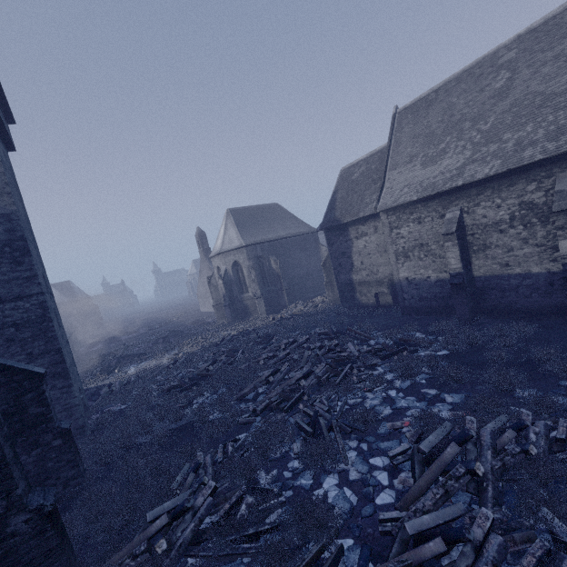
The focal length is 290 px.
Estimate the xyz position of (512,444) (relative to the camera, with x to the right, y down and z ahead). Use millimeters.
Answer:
(4978, 3507, 6338)

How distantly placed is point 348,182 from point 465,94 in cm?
919

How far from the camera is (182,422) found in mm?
11929

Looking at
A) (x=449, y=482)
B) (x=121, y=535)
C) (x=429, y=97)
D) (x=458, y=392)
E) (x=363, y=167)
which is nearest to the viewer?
(x=449, y=482)

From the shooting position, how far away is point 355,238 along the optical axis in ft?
70.5

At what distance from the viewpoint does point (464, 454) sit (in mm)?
6664

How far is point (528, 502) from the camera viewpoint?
5.18 m

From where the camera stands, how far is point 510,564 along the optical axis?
4568 mm

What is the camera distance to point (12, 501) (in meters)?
5.09

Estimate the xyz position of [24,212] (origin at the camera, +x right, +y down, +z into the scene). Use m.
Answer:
(-11.90, -3.28, 13.34)

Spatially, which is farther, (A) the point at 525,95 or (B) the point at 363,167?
(B) the point at 363,167

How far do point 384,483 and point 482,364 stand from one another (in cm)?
665

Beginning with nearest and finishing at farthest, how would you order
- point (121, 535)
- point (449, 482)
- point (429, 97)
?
point (449, 482)
point (121, 535)
point (429, 97)

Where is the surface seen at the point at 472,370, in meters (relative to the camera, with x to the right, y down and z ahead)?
(6.82, 3.12, 10.47)

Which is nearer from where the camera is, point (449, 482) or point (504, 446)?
point (449, 482)

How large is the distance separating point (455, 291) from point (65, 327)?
44.7m

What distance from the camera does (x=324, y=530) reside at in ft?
18.7

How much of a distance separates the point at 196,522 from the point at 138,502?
96.7 inches

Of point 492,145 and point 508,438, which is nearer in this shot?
point 508,438

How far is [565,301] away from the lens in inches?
485

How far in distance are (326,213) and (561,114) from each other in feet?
47.4

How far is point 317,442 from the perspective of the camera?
7874 mm

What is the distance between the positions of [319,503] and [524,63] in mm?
19515
